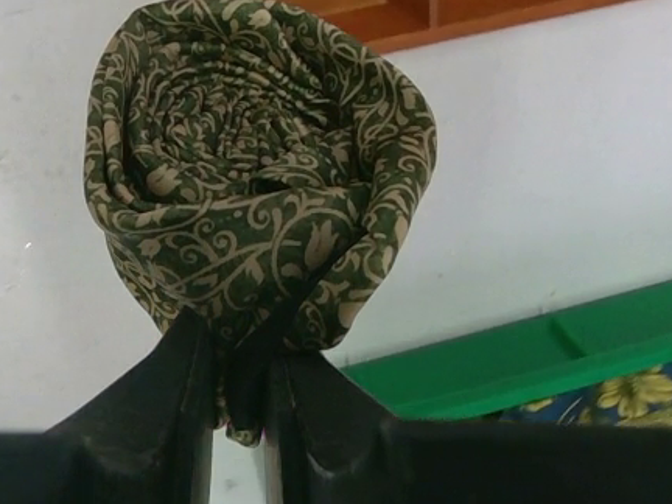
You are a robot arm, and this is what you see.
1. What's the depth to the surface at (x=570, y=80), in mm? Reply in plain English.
The surface at (x=570, y=80) sits 348 mm from the camera.
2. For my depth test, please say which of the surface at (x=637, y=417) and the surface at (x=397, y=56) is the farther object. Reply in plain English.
Of the surface at (x=637, y=417) and the surface at (x=397, y=56), the one farther from the camera is the surface at (x=637, y=417).
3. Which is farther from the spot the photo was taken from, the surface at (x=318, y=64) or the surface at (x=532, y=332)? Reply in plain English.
In terms of distance to the camera, between the surface at (x=318, y=64) and the surface at (x=532, y=332) the larger belongs to the surface at (x=532, y=332).
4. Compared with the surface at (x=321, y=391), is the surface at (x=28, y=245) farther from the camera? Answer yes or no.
yes
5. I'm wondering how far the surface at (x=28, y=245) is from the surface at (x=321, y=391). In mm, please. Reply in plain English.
The Euclidean distance from the surface at (x=321, y=391) to the surface at (x=28, y=245) measures 258 mm.
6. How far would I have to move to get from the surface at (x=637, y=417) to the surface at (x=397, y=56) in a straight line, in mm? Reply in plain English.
The straight-line distance between the surface at (x=637, y=417) and the surface at (x=397, y=56) is 239 mm.
